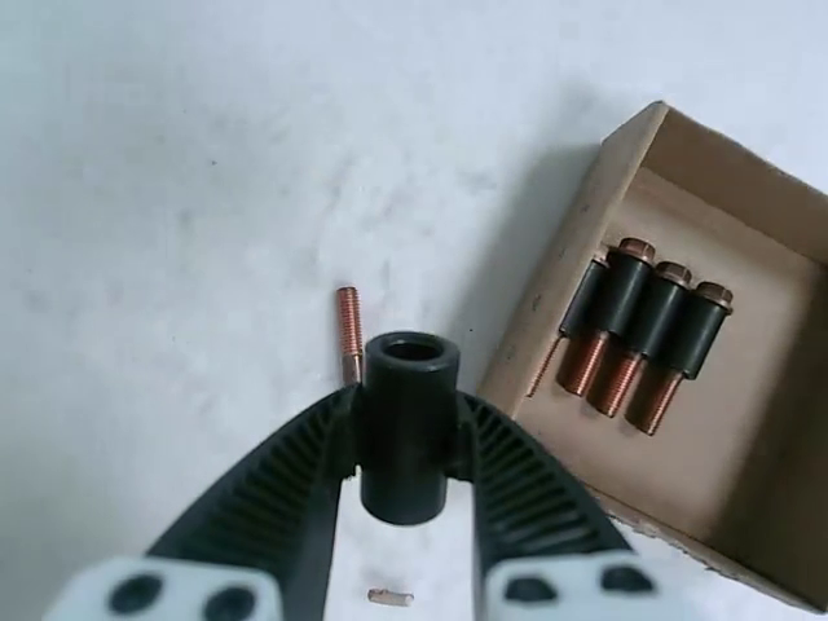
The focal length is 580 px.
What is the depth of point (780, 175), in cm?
23.7
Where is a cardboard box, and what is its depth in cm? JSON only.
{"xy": [763, 247], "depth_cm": 28.1}
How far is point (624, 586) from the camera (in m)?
0.076
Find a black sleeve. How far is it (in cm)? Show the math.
Pixel: (409, 448)
Edge pixels: (406, 524), (409, 332)
Size in the image = √((409 − 406)² + (524 − 332)²) = 192 px
Real size ≈ 4.2 cm
Depth = focal length × real size ÷ size in the image = 580 × 4.2 ÷ 192 = 12.7 cm
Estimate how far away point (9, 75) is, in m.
0.244
